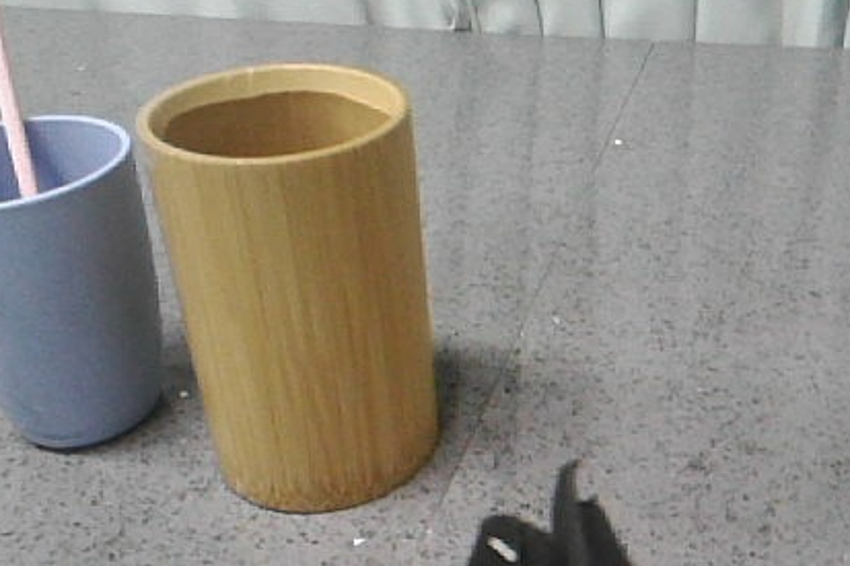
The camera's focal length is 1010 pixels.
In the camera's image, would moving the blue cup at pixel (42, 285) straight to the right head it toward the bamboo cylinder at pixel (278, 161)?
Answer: yes
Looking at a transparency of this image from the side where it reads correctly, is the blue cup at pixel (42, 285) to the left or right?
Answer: left
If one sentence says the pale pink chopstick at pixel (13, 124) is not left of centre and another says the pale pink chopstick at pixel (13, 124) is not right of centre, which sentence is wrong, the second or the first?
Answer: the first
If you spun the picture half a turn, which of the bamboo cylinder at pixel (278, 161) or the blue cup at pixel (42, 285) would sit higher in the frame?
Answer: the blue cup
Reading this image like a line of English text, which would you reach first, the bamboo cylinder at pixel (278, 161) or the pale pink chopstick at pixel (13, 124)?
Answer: the pale pink chopstick
